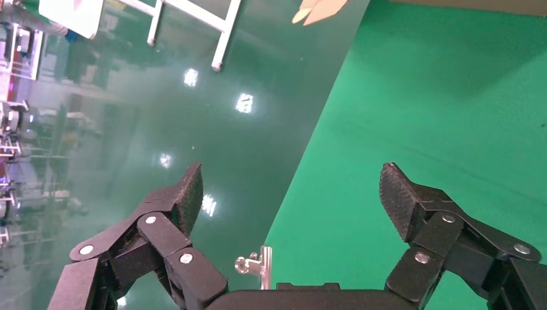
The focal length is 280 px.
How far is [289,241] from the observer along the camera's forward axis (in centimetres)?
41.4

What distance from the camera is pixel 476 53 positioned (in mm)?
272

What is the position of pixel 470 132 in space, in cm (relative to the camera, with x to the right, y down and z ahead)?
(19.3, -2.5, 27.3)

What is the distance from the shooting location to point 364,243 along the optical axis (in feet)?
1.117

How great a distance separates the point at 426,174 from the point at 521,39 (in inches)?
5.74

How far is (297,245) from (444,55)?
0.296 meters

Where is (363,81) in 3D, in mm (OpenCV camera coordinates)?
(111, -97, 350)

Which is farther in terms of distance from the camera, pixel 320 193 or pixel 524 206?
pixel 320 193

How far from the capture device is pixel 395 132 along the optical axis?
1.056 feet

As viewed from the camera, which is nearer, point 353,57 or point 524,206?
point 524,206

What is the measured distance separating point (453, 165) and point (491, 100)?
6.9 centimetres

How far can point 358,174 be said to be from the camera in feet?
1.145

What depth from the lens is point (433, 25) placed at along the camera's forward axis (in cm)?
29.9

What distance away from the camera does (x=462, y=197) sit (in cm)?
27.6

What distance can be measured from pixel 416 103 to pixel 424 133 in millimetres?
35

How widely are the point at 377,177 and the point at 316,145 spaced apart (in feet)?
0.310

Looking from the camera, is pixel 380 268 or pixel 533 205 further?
pixel 380 268

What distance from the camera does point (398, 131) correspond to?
12.56 inches

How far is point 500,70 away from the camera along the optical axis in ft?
0.851

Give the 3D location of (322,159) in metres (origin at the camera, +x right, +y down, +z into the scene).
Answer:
(0.066, 0.001, 0.382)

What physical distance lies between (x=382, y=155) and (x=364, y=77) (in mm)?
100
